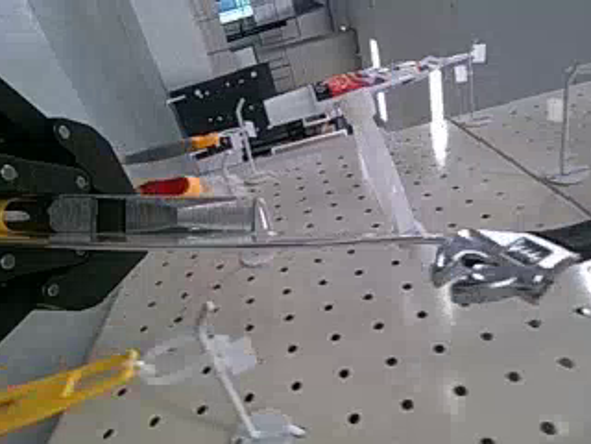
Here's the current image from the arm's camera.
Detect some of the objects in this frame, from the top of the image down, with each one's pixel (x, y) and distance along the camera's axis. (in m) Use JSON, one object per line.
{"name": "metal pegboard hook", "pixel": [566, 174], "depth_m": 0.354}
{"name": "red handled tool", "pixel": [178, 187], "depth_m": 0.305}

